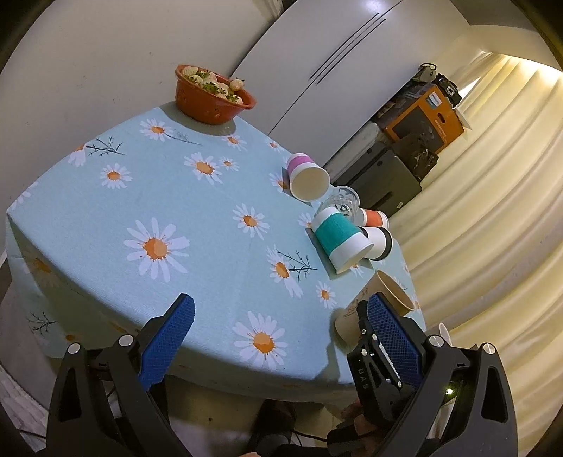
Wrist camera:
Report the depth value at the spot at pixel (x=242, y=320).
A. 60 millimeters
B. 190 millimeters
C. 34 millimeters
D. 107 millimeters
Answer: B
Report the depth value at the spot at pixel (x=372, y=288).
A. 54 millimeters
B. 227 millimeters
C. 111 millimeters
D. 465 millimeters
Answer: B
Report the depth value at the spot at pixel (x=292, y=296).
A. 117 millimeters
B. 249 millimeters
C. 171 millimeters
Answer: B
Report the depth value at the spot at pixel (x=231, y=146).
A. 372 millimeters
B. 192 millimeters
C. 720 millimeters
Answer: A
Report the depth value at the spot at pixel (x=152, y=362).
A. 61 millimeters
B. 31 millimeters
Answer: A
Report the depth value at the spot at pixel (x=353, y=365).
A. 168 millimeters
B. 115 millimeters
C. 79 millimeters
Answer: A
